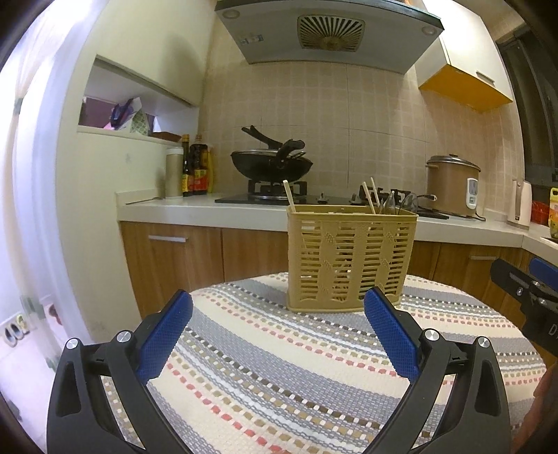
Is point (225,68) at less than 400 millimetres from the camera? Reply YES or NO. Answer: NO.
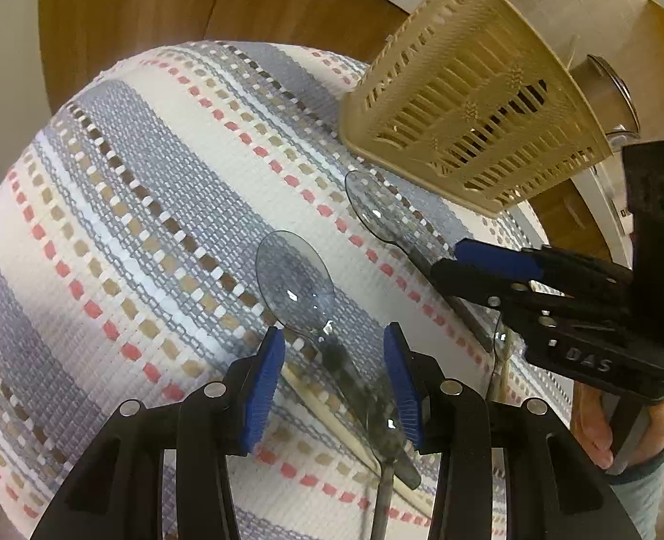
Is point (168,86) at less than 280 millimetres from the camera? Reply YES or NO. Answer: YES.
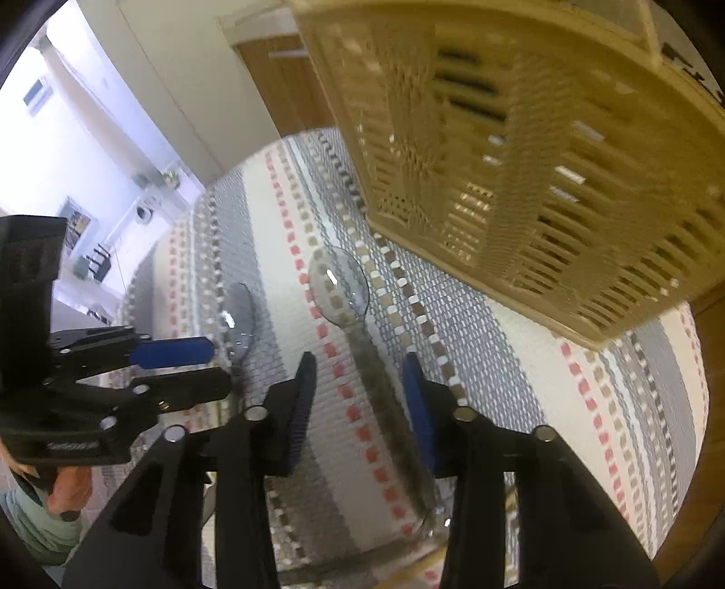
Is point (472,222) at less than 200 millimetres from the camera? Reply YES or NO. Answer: YES.
